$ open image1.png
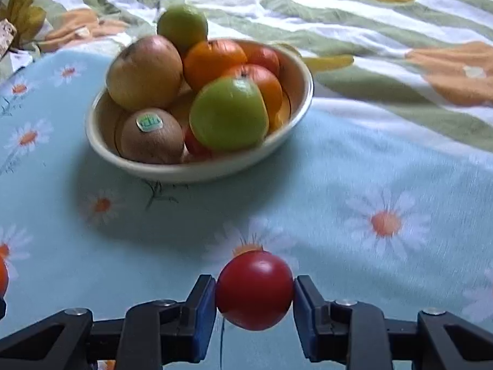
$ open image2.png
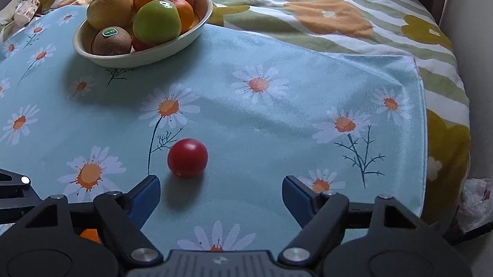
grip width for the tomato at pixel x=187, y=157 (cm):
3.2
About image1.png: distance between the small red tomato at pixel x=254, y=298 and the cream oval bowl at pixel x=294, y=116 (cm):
19.7
